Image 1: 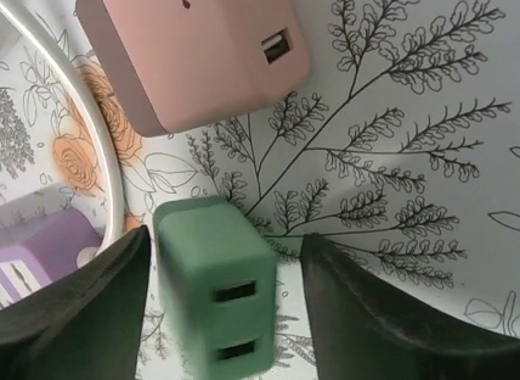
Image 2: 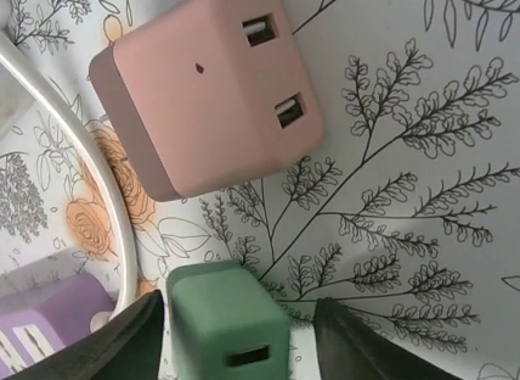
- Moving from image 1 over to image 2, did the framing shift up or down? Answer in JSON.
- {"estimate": "up"}
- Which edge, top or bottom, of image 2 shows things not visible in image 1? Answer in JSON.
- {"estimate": "top"}
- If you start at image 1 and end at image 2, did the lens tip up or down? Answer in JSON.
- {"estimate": "up"}
